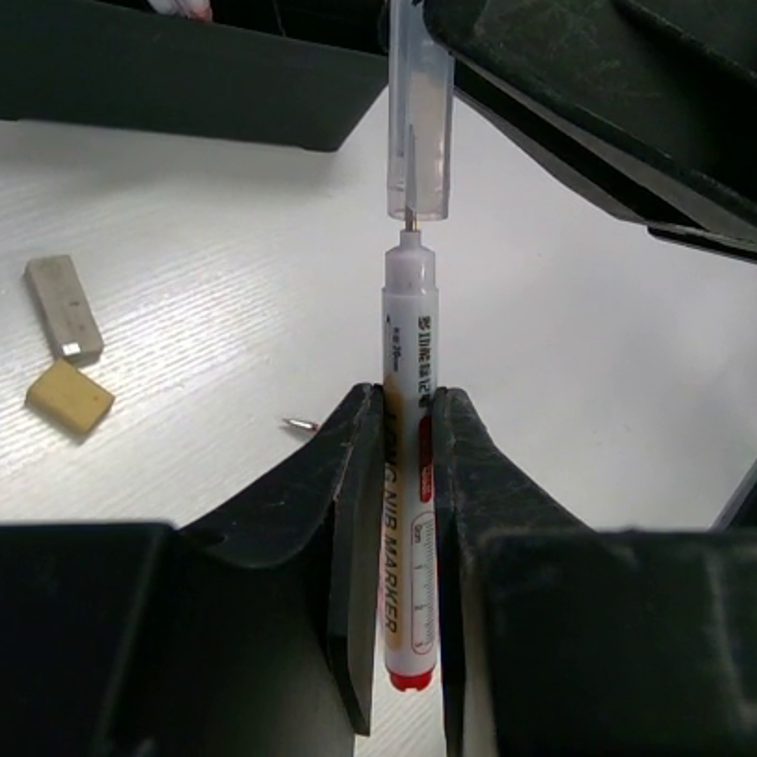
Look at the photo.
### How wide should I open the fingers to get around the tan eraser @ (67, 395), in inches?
1.3 inches

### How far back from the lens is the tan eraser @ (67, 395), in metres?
0.335 metres

